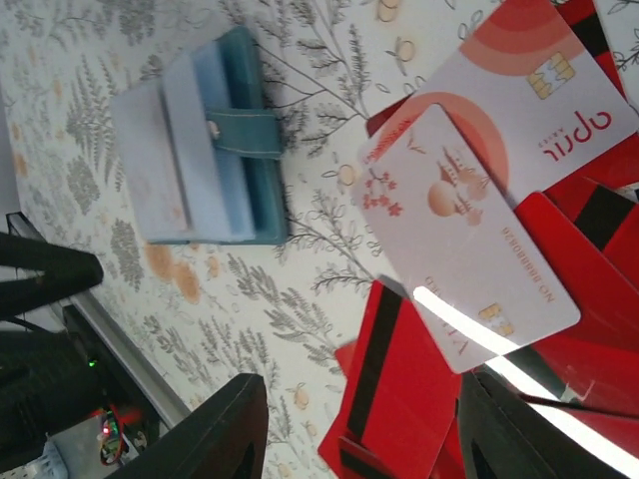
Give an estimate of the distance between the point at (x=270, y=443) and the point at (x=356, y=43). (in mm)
244

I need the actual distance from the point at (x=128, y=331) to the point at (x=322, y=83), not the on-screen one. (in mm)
333

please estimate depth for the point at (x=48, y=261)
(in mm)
177

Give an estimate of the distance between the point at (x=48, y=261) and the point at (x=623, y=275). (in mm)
202

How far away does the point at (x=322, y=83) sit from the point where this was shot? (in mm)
182

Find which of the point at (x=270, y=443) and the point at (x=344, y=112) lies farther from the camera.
point at (x=270, y=443)

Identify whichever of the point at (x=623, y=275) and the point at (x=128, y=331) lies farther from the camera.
point at (x=128, y=331)

